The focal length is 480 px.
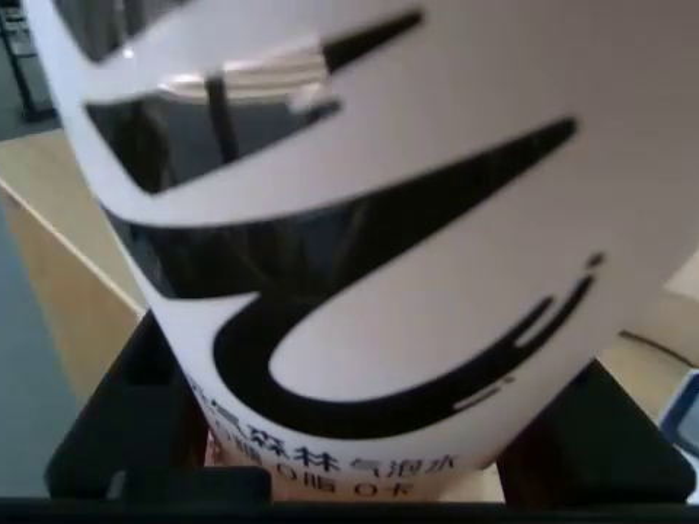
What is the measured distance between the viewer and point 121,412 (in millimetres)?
72

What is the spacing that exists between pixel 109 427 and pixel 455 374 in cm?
5.1

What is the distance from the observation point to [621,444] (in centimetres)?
7.4

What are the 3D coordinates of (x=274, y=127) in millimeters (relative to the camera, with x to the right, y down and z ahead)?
(-6, -11, 38)

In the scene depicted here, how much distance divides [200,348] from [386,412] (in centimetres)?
2.5

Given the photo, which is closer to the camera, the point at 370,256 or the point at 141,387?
the point at 370,256

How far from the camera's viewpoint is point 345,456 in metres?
0.068

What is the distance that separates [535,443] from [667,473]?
0.67 inches

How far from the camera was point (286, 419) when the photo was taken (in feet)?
0.207

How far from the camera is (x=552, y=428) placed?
0.075 m

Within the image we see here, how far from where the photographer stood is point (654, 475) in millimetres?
70

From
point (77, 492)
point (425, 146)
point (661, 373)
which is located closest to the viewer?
point (425, 146)

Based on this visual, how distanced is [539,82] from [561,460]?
0.185ft

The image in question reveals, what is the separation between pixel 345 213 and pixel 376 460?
4.2cm

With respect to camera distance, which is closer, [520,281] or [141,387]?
[520,281]

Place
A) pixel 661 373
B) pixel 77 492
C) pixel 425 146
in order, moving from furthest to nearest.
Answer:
pixel 661 373 → pixel 77 492 → pixel 425 146

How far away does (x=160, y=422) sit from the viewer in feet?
0.233

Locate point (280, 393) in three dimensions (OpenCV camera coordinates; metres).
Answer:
(-0.009, 0.017, 0.060)

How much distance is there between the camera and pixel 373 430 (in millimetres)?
63

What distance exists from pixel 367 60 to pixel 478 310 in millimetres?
28

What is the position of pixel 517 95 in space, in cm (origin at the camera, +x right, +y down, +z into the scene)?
(1.3, -1.3, 3.8)

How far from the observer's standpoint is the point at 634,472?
70mm

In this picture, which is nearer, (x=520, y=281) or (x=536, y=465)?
(x=520, y=281)
